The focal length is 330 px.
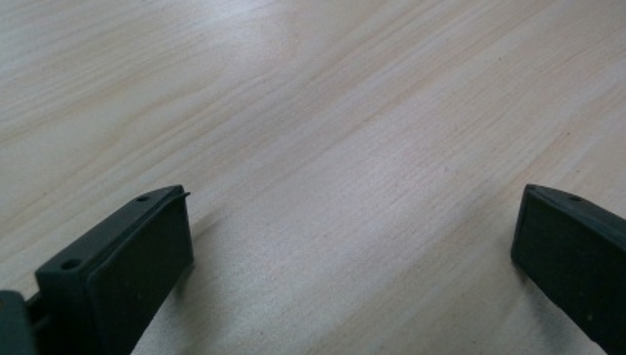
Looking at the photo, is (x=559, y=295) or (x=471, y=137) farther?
(x=471, y=137)

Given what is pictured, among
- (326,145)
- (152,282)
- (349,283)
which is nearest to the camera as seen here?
(152,282)

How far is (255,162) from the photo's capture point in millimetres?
116

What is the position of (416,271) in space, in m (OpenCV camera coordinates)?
(0.031, 0.028, 0.098)

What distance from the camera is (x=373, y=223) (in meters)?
0.105

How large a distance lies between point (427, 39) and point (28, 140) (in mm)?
159

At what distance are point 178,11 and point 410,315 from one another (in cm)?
15.4

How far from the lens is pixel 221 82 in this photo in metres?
0.131

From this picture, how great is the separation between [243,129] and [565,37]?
140 millimetres

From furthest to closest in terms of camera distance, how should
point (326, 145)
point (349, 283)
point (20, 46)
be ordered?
1. point (20, 46)
2. point (326, 145)
3. point (349, 283)

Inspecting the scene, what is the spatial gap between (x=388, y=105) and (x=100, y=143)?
0.106 metres

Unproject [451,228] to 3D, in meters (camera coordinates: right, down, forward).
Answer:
(0.044, 0.016, 0.104)

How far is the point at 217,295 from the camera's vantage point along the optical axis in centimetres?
9.7

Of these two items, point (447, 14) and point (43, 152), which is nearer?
point (43, 152)

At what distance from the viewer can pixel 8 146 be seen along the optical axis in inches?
4.72

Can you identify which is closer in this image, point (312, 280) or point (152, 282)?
point (152, 282)

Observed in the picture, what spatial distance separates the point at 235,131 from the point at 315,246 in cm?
5.1

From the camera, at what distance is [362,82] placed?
0.130 m

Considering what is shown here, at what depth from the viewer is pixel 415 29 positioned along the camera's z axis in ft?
0.466

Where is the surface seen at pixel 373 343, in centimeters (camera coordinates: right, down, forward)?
(1.6, 4.5, 9.0)

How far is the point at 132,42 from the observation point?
5.57 inches

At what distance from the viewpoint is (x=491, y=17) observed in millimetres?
144

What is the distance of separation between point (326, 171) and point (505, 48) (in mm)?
94
